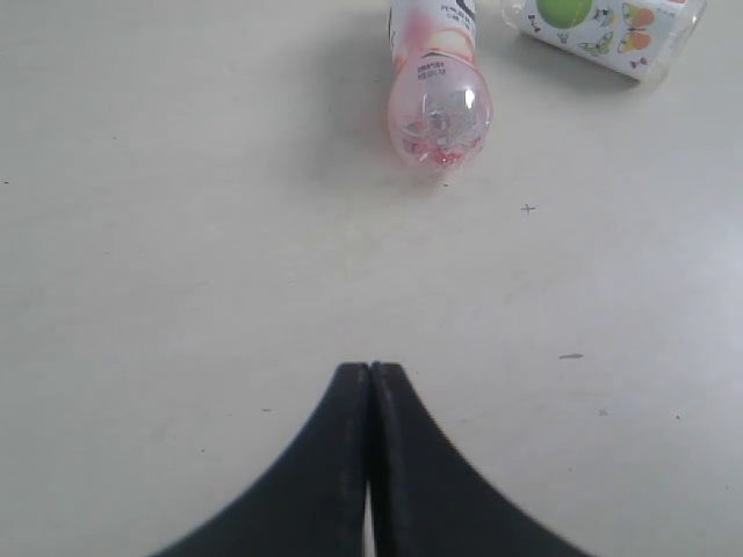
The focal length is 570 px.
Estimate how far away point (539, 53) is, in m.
0.479
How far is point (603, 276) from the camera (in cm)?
34.4
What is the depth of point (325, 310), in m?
0.316
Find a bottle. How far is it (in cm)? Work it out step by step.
Pixel: (439, 110)
Endpoints: (392, 88), (487, 88)
Size in pixels = 487 - 392 = 95 px
Real size ~ 5.8 cm
Depth = focal length * real size / size in pixels = 570 * 5.8 / 95 = 34.8 cm
